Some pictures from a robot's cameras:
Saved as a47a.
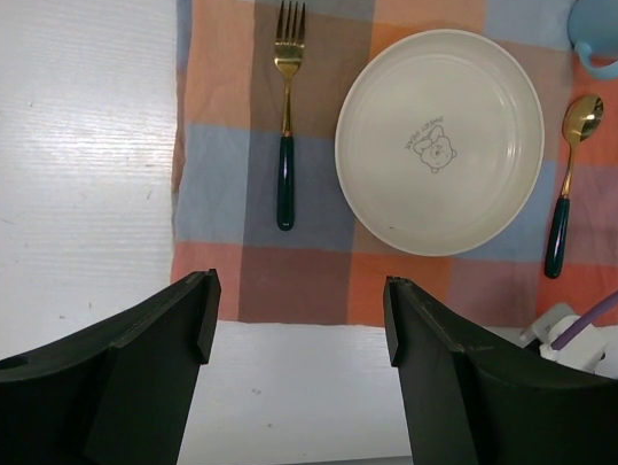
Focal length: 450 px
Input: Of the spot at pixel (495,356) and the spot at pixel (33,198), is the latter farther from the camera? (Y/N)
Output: Y.
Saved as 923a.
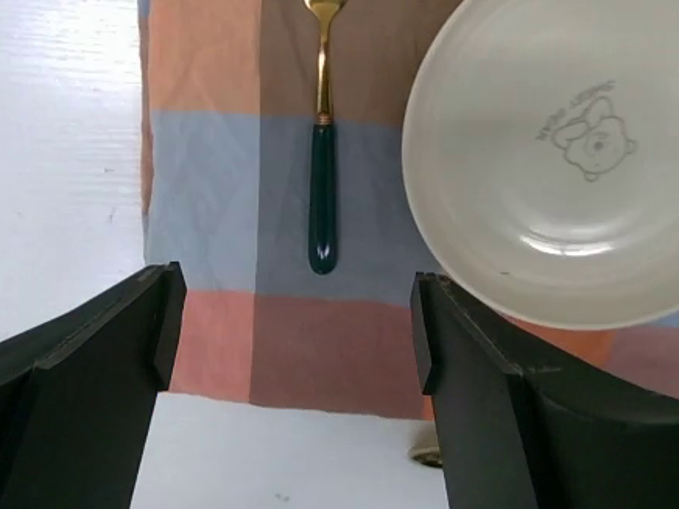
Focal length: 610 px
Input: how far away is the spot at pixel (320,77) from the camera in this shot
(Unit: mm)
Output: Around 300 mm.
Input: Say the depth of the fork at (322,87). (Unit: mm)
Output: Around 302 mm.
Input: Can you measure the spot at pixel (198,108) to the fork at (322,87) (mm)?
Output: Around 63 mm.
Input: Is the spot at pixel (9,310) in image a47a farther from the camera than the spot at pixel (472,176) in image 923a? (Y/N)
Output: Y.
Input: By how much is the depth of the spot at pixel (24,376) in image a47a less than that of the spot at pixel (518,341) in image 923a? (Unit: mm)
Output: 35 mm.
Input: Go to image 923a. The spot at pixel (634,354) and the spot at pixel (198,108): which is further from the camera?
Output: The spot at pixel (634,354).
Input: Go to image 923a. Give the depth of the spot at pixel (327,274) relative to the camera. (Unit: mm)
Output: Around 343 mm.
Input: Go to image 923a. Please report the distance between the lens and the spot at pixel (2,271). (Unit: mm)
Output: Around 347 mm.
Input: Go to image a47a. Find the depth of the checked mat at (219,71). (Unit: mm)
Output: Around 368 mm.
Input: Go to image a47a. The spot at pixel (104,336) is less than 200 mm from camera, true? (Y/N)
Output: Y.
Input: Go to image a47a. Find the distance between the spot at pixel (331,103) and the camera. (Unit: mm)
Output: Around 393 mm.
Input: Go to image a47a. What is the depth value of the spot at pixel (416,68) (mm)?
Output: Around 396 mm.
